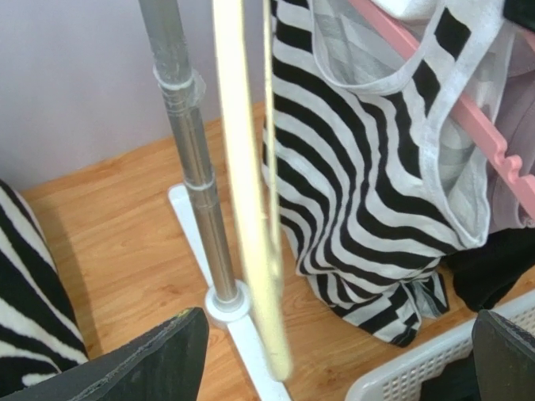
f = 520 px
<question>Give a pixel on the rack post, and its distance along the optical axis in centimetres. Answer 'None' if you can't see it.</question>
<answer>(191,147), 36.6 cm</answer>
